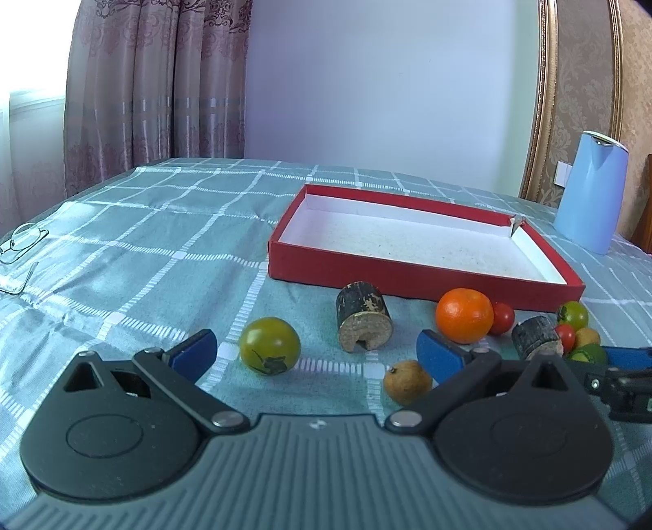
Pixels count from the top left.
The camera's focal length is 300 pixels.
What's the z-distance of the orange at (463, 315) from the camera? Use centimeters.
About 18.5 cm
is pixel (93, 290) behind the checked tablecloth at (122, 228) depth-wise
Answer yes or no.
No
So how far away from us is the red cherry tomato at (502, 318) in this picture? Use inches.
About 7.6 in
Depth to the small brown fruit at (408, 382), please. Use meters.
About 0.140 m
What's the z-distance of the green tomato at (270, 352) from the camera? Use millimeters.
About 150 mm
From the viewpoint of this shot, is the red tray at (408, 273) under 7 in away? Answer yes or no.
No
